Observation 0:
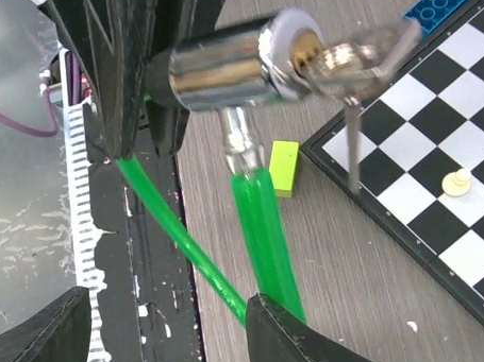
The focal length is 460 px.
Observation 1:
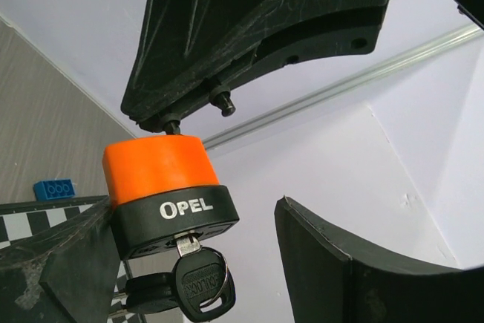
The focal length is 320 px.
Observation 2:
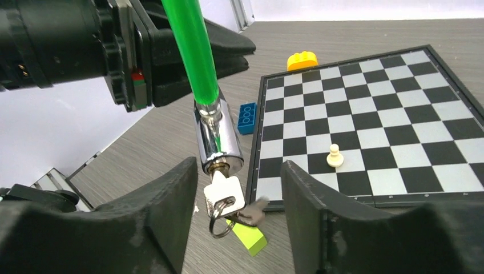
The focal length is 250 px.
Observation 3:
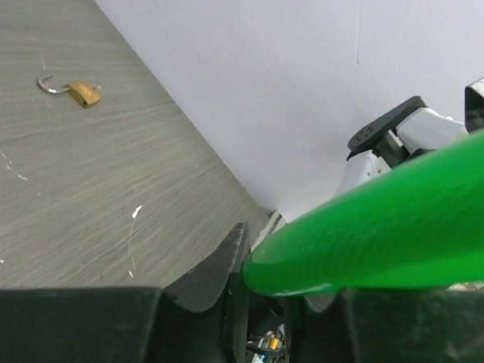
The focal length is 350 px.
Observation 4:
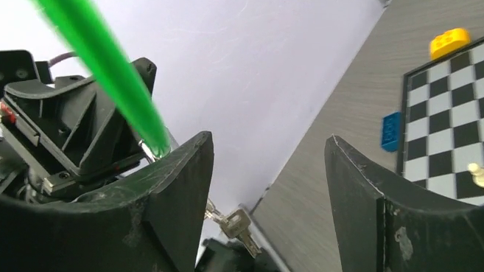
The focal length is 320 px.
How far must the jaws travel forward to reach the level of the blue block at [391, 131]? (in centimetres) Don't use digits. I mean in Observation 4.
Twenty-two centimetres
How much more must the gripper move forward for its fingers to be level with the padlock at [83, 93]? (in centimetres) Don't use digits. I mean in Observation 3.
Thirty-two centimetres
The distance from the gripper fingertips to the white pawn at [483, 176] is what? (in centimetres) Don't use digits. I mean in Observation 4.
Thirty-one centimetres
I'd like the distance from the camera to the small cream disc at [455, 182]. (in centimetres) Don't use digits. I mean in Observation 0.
Thirty-nine centimetres
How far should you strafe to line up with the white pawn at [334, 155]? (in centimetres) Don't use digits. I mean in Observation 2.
Right twelve centimetres
